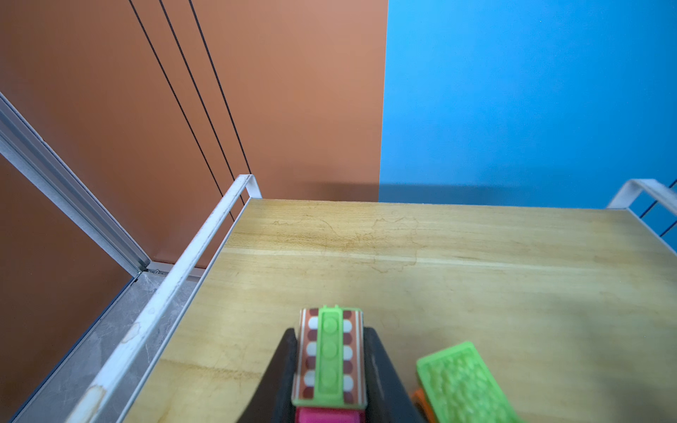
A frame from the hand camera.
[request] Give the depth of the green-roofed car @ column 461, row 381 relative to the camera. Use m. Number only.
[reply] 0.084
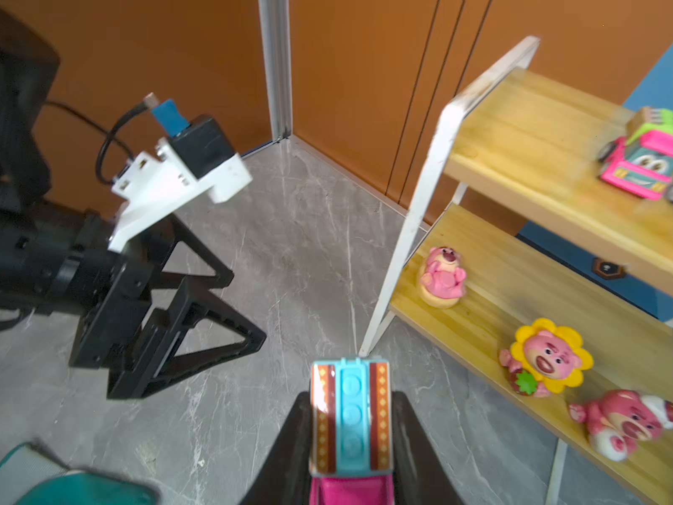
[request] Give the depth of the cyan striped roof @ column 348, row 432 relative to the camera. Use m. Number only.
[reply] 0.085
